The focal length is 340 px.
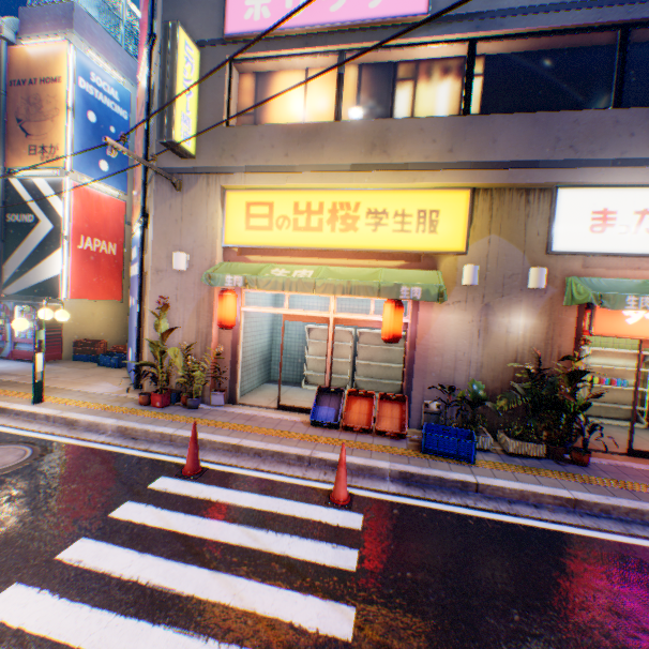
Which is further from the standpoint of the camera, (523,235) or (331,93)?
(331,93)

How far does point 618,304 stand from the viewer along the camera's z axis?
6.11m

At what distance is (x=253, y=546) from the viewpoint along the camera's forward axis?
3998mm

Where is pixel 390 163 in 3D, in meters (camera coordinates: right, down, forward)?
(1.42, -3.50, 7.45)

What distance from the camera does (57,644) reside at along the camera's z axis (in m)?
2.73

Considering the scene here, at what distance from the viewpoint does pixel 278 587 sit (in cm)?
346

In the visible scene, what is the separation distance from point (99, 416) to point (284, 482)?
4.51m

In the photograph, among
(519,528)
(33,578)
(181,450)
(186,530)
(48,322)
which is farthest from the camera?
(48,322)

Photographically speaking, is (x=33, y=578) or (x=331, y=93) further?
(x=331, y=93)

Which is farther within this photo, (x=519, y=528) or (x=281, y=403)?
(x=281, y=403)

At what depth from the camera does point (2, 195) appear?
1239 centimetres

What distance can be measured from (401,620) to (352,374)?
8.05 m

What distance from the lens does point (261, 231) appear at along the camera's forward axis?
818 cm

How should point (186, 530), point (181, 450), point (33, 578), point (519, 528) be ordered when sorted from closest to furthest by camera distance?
1. point (33, 578)
2. point (186, 530)
3. point (519, 528)
4. point (181, 450)

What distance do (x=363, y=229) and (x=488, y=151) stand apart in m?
2.93

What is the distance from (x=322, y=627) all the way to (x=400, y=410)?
4.96 m

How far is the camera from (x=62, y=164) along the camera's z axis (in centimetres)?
1193

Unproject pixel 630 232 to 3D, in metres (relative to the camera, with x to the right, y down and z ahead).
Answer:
(5.93, -1.78, 6.77)

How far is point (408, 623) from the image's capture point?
3181 millimetres

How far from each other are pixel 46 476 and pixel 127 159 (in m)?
14.1

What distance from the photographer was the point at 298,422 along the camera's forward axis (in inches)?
303

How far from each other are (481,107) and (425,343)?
5383mm

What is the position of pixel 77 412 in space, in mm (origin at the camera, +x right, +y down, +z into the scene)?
(-5318, 1904, 7274)
